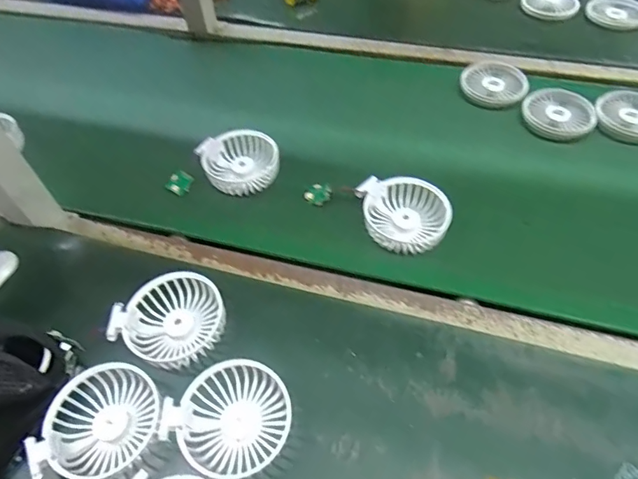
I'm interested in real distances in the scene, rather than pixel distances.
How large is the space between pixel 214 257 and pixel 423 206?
0.239 metres

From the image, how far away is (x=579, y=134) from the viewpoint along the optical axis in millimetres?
576

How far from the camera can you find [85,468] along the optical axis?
371mm

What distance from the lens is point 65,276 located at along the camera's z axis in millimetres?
483

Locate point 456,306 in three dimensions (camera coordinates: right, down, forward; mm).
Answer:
(134, 66, 449)

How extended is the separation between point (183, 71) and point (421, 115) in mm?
505

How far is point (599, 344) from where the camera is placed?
1.352 ft

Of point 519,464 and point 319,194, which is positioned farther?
point 319,194

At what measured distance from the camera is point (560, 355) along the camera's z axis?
16.01 inches

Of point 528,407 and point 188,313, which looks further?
point 188,313

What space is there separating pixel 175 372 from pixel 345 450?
6.49 inches

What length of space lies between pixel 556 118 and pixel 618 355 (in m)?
0.326

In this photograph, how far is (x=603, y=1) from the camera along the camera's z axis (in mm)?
732

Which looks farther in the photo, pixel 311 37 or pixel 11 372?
pixel 311 37

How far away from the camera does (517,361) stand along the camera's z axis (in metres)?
0.404

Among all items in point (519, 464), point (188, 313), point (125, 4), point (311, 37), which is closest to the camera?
point (519, 464)

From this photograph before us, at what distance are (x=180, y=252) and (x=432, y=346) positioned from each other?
27.8cm

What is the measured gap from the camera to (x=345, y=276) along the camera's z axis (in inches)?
18.95

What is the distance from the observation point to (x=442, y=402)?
39.1cm

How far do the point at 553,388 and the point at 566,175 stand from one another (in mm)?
287

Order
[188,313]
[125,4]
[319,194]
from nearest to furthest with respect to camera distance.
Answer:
[188,313], [319,194], [125,4]

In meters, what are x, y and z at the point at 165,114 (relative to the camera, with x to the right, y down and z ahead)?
(-0.328, -0.265, 0.979)

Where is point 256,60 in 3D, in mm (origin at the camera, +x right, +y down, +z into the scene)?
(-105, -298, 766)
